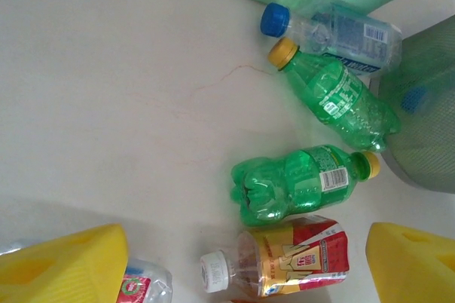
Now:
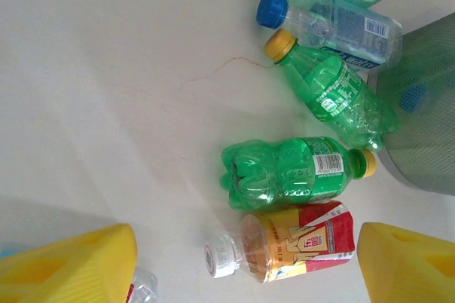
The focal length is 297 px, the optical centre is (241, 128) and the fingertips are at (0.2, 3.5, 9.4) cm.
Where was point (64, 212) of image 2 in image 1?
[83, 212]
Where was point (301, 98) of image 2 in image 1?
[305, 102]
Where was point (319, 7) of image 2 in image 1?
[320, 16]
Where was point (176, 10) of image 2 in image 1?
[184, 22]
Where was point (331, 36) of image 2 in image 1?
[332, 43]
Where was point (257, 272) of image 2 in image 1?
[250, 288]
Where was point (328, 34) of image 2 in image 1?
[329, 41]
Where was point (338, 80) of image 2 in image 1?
[339, 84]
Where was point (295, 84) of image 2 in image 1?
[299, 89]
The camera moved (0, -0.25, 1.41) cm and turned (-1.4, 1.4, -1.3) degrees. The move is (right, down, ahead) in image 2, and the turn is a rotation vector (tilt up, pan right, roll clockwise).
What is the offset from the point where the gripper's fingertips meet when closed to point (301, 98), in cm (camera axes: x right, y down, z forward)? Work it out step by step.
Match in image 1: (305, 102)
Lens distortion: small
Corrected for the turn = (305, 102) rotated by (1.4, -1.4, 1.3) degrees = (298, 96)
Parallax in x = 298 - 301 = -3 px, too small to triangulate
Estimated depth ≈ 28.8 cm
Right of the camera = (x - centre x) × depth / focal length = (301 - 241) × 28.8 / 297 = 5.8 cm
Down from the camera = (y - centre y) × depth / focal length = (98 - 128) × 28.8 / 297 = -2.9 cm
Offset = (right, down, depth) - fingertips = (5.8, -2.9, 28.8) - (0.2, 3.5, 9.4) = (5.6, -6.4, 19.4) cm
Would the fingertips close on that exact spot? no
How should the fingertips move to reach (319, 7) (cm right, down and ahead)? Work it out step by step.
Match in image 1: (320, 16)
Lens distortion: small
Corrected for the turn = (320, 16) rotated by (1.4, -1.4, 1.3) degrees = (316, 10)
Parallax in x = 316 - 319 = -3 px, too small to triangulate
Estimated depth ≈ 29.2 cm
Right of the camera = (x - centre x) × depth / focal length = (319 - 241) × 29.2 / 297 = 7.7 cm
Down from the camera = (y - centre y) × depth / focal length = (7 - 128) × 29.2 / 297 = -11.9 cm
Offset = (right, down, depth) - fingertips = (7.7, -11.9, 29.2) - (0.2, 3.5, 9.4) = (7.5, -15.4, 19.8) cm
Would the fingertips close on that exact spot? no
